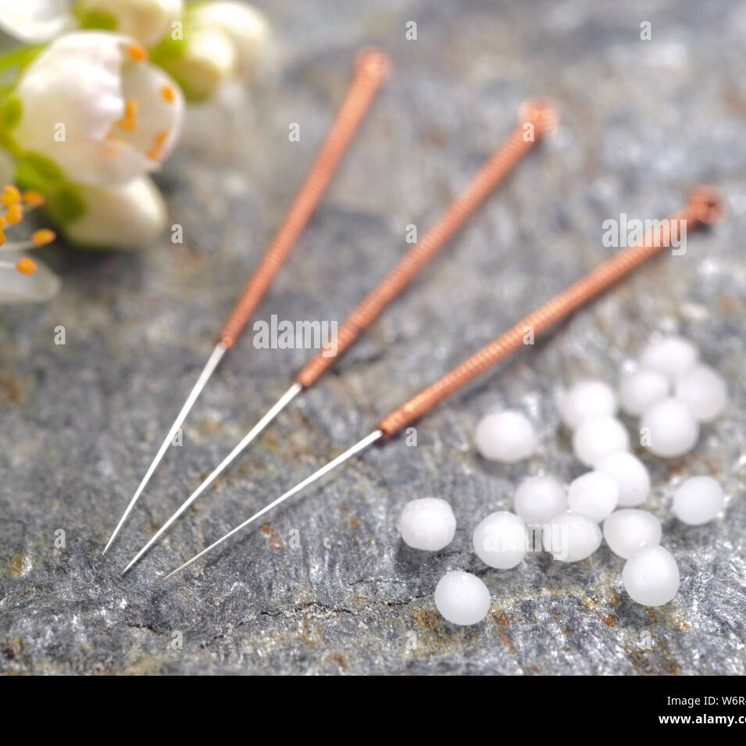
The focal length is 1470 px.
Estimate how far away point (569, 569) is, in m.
0.08
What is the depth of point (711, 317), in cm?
8.8
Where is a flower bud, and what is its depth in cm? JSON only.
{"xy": [95, 108], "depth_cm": 7.6}
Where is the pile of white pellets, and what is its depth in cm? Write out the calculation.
Position in the image: (596, 491)
Endpoints: (434, 595), (724, 387)
Size in the image = √((724 - 434)² + (595 - 387)²) = 357 px
Actual size ≈ 1.9 cm
Depth = focal length × actual size / size in the image = 1470 × 1.9 / 357 = 7.8 cm
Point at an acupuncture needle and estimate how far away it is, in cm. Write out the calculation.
Position in the image: (515, 340)
Endpoints: (165, 576), (718, 198)
Size in the image = √((718 - 165)² + (576 - 198)²) = 670 px
Actual size ≈ 4.0 cm
Depth = focal length × actual size / size in the image = 1470 × 4.0 / 670 = 8.8 cm
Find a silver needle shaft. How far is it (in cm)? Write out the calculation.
Position in the image: (289, 494)
Endpoints: (162, 579), (380, 430)
Size in the image = √((380 - 162)² + (579 - 430)²) = 264 px
Actual size ≈ 1.5 cm
Depth = focal length × actual size / size in the image = 1470 × 1.5 / 264 = 8.4 cm
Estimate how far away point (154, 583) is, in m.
0.07
